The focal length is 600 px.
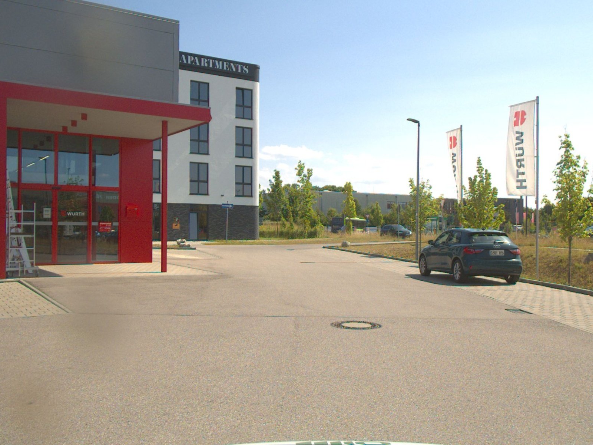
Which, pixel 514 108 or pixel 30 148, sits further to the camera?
pixel 514 108

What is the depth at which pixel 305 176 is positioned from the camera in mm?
55336

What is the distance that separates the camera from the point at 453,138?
32928 mm

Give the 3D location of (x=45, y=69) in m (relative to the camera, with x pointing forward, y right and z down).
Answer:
(15.03, -6.24, -3.62)

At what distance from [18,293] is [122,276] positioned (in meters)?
3.40

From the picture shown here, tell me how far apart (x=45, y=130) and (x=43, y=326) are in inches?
461

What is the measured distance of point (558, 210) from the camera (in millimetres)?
21867

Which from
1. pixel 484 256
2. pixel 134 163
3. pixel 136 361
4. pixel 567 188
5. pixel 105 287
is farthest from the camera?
pixel 567 188

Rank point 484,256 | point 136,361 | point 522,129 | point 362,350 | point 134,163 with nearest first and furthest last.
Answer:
point 136,361
point 362,350
point 484,256
point 134,163
point 522,129

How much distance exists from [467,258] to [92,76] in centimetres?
1076

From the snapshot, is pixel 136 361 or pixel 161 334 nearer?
pixel 136 361

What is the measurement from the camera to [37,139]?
2031 cm

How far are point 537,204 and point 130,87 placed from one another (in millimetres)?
17245

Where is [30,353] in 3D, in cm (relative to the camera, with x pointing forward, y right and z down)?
(686, -300, 142)

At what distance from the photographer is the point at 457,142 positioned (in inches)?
1278

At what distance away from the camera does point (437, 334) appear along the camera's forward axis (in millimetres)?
8182

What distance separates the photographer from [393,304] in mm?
11098

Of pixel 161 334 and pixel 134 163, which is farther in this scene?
pixel 134 163

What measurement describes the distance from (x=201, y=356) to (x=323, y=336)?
1874 mm

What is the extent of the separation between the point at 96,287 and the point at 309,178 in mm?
43397

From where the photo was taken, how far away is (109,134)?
19.2 meters

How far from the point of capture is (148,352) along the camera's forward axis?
687 centimetres

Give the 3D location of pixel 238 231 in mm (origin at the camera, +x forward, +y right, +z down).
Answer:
(51082, -4957, 700)
